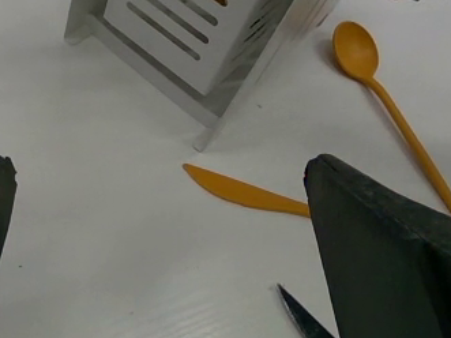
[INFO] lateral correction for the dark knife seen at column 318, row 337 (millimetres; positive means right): +71
